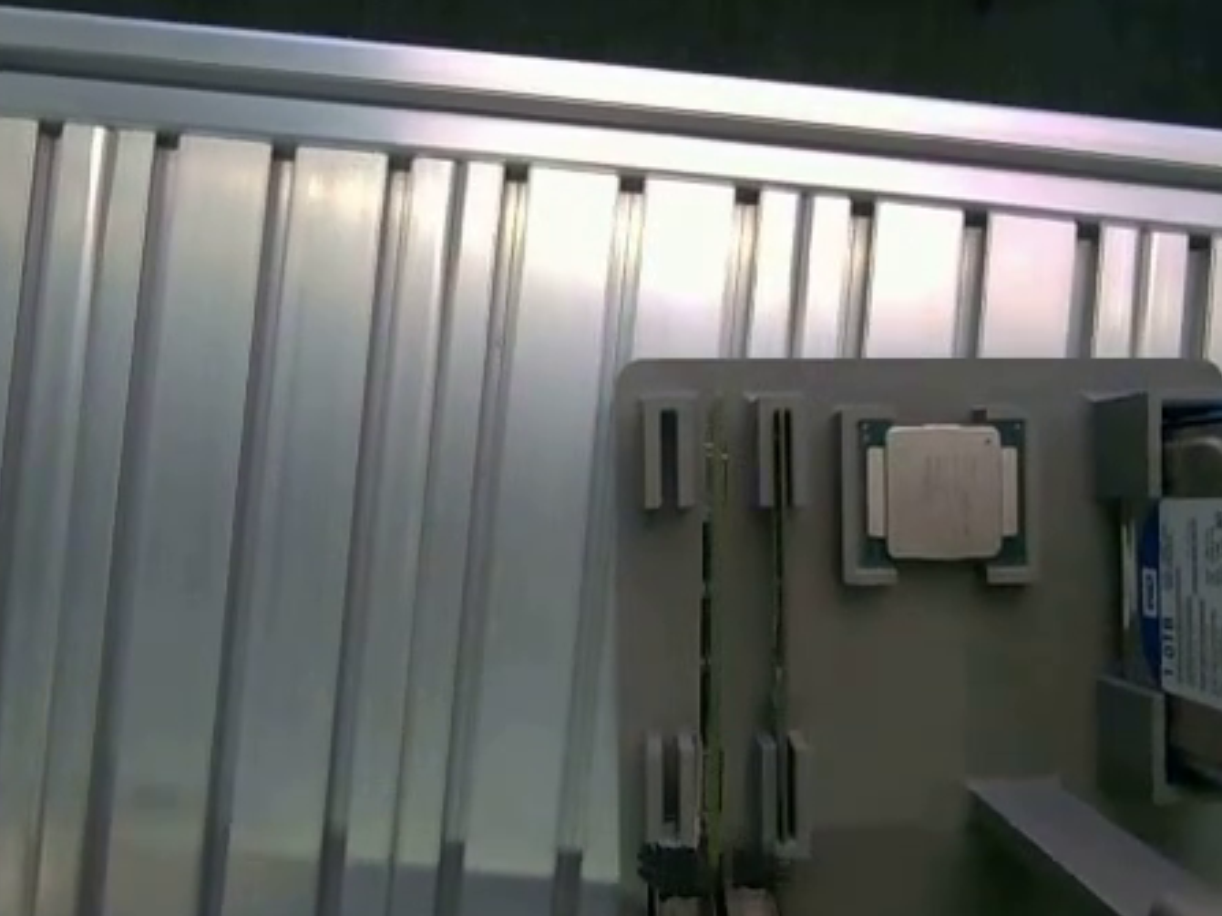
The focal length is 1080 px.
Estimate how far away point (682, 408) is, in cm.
34.7
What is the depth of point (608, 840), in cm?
36.0
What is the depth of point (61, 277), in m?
0.36
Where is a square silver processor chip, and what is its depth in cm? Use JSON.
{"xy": [941, 468], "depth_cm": 34.8}
